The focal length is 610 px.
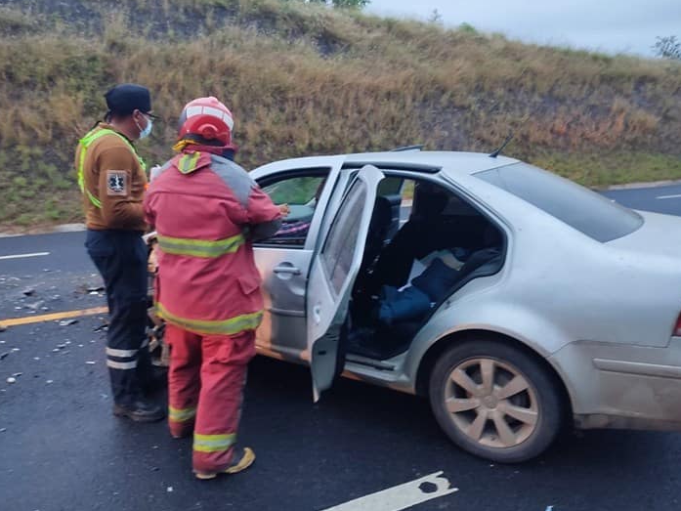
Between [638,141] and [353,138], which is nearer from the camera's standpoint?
[353,138]

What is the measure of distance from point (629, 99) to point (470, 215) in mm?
21048

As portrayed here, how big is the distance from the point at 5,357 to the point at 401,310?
2870 millimetres

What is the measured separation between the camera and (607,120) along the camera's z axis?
794 inches

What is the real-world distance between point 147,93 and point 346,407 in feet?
7.07

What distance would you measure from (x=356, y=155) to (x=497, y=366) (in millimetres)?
1531

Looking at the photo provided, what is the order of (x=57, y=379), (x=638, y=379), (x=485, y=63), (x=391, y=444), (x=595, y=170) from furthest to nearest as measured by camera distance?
(x=485, y=63) → (x=595, y=170) → (x=57, y=379) → (x=391, y=444) → (x=638, y=379)

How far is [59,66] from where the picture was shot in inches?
556

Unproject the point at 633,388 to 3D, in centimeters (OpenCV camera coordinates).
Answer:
(127, 57, 264)

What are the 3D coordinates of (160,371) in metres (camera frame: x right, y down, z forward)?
(-1.18, 0.76, 4.02)

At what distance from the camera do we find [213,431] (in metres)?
2.91

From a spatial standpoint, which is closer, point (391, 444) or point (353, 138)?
point (391, 444)

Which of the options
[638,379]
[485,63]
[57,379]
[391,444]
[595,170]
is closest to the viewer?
[638,379]

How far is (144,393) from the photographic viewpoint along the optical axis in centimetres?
378

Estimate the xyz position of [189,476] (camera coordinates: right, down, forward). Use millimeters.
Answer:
(-740, 1079, 2990)

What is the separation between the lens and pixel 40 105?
13117mm

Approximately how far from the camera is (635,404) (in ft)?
8.74

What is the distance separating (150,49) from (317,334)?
49.1ft

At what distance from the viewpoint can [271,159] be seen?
47.8 feet

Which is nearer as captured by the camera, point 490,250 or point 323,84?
point 490,250

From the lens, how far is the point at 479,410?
301cm

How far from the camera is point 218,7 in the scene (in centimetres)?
1920

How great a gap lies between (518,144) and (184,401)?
1687 cm
